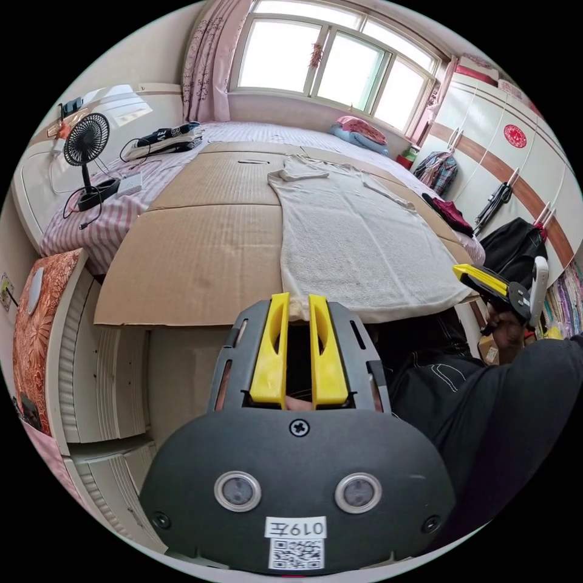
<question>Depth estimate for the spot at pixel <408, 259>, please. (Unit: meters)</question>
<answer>~0.490 metres</answer>
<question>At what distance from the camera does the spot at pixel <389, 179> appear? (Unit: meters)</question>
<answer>~1.126 metres</answer>
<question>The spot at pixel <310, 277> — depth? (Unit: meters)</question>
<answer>~0.356 metres</answer>
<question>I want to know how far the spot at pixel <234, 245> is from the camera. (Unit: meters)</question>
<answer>~0.374 metres</answer>
